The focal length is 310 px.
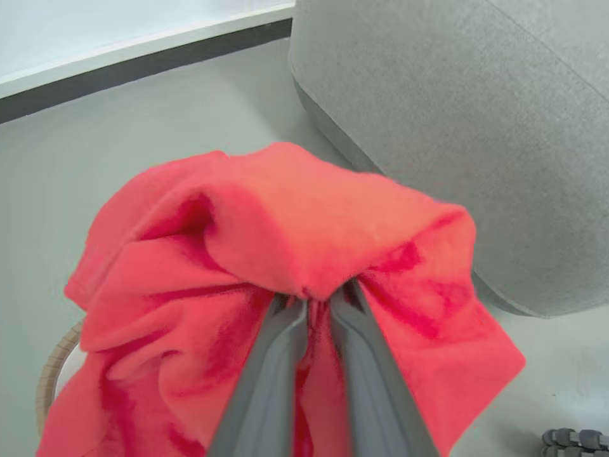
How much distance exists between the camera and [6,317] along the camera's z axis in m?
0.368

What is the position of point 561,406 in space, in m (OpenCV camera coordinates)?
(0.424, 0.293, 0.465)

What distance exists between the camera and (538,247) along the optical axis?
32.0 cm

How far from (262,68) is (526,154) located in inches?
21.82

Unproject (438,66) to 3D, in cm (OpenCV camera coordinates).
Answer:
(13.9, -16.8, 31.9)

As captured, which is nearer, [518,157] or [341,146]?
[518,157]

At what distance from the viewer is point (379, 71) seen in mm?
371

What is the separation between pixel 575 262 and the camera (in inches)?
11.78

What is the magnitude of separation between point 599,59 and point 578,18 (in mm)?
46

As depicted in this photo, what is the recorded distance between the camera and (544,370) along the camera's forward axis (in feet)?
1.608

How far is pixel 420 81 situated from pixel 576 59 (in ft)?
0.452

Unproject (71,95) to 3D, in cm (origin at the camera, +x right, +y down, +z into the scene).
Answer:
(-39.8, -22.7, 53.1)

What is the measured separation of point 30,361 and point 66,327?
2.02 inches

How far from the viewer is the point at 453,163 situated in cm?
35.2

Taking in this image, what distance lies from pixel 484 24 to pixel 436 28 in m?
0.044

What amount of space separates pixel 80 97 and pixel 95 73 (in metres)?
0.050

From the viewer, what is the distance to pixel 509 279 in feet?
1.208

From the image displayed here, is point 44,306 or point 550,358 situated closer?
point 44,306

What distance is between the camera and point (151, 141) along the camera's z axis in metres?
0.530

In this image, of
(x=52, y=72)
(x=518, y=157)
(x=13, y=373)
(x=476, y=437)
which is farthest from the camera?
(x=52, y=72)

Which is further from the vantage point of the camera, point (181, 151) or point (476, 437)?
point (181, 151)

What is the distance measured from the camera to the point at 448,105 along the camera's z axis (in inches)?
12.87

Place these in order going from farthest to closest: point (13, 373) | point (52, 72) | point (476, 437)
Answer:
point (52, 72) → point (476, 437) → point (13, 373)
